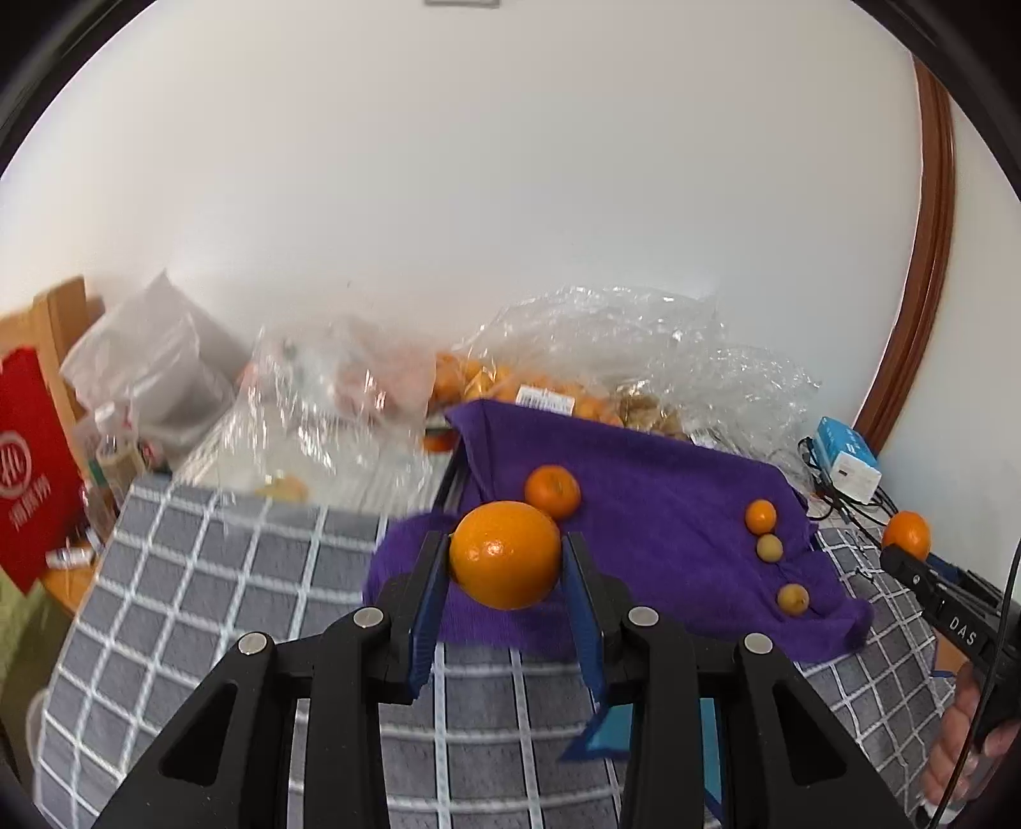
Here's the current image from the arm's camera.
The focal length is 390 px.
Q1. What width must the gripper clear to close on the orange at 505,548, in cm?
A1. Something like 3.1 centimetres.

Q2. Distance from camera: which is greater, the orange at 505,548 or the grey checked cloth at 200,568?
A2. The grey checked cloth is the farther one.

